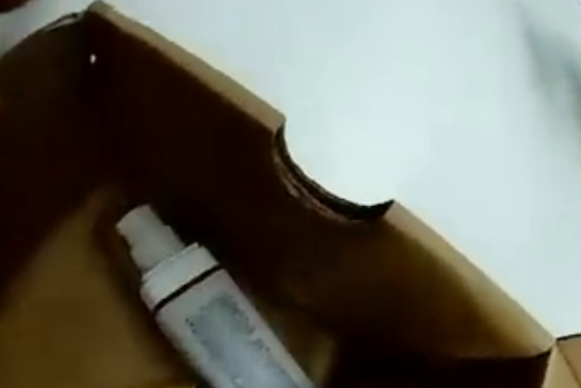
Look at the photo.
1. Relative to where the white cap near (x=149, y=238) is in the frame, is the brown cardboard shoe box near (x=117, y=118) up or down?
up
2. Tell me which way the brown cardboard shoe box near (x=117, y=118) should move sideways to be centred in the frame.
right
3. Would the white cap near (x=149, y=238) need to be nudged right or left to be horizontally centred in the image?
right
